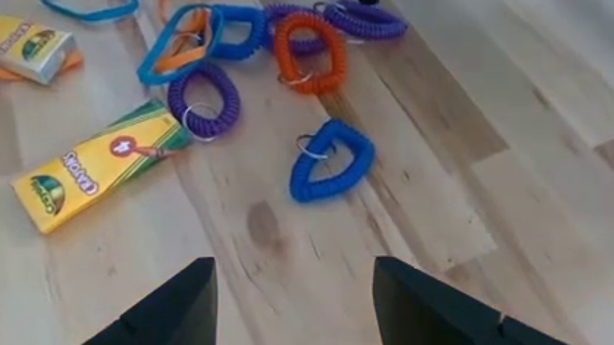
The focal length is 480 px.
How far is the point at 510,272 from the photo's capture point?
252mm

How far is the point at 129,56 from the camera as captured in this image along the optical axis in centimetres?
31.6

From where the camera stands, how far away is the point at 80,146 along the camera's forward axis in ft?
0.855

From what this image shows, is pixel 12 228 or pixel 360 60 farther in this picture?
pixel 360 60

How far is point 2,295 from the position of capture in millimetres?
226

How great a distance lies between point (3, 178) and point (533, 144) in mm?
314

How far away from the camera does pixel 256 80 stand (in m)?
0.310

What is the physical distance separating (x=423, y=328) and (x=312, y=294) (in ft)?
0.528

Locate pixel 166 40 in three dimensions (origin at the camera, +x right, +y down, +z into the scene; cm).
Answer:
(-9.5, -8.9, 31.5)

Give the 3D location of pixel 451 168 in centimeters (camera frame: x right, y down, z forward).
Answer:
(8.2, -0.2, 28.3)

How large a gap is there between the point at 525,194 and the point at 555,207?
0.68 inches

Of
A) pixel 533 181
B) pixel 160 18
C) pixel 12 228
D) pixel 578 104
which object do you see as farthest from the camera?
pixel 160 18

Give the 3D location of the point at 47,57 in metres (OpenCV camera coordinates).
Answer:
(-0.166, -0.074, 0.290)

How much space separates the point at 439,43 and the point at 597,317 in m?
0.192

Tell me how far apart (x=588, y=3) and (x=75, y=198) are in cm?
37.3

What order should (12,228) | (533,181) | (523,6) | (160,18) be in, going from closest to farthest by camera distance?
1. (12,228)
2. (533,181)
3. (160,18)
4. (523,6)

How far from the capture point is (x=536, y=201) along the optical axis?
0.275 m

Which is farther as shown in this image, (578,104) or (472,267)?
(578,104)

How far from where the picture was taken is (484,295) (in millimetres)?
244

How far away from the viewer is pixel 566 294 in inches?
9.76

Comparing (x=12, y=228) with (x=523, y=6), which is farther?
(x=523, y=6)

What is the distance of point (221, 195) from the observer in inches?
10.41

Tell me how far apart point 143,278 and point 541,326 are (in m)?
0.199
